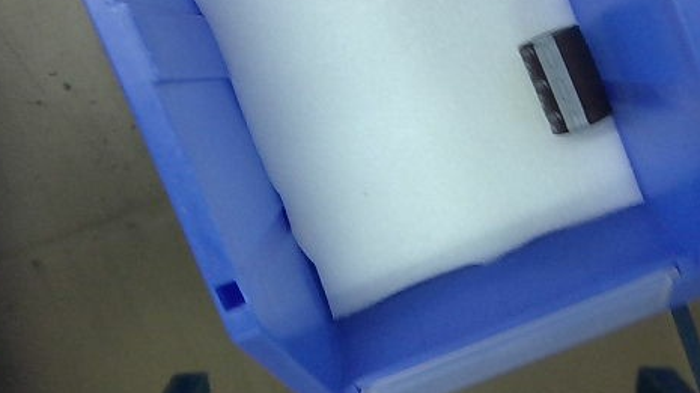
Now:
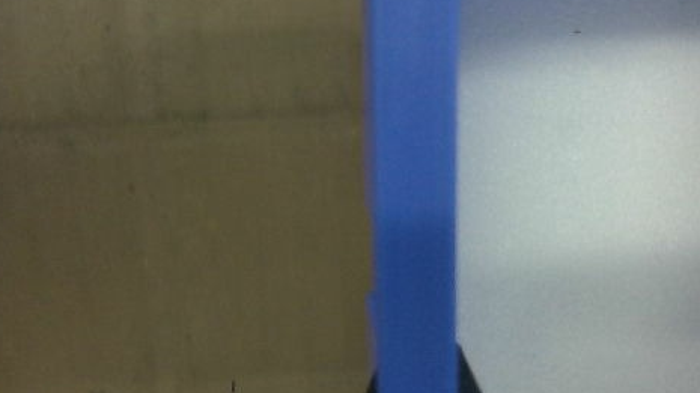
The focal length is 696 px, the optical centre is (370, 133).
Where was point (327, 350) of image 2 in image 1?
hidden
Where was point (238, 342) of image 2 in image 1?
hidden
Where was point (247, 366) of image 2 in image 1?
hidden
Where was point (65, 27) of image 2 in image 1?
[103, 138]
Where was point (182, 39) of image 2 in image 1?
hidden
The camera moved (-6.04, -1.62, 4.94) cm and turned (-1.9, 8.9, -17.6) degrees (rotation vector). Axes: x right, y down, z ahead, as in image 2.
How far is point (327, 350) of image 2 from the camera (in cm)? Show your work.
In image 1: hidden, so can't triangulate
Depth ≈ 33.4 cm
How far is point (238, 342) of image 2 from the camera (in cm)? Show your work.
In image 1: hidden, so can't triangulate
Depth ≈ 33.0 cm
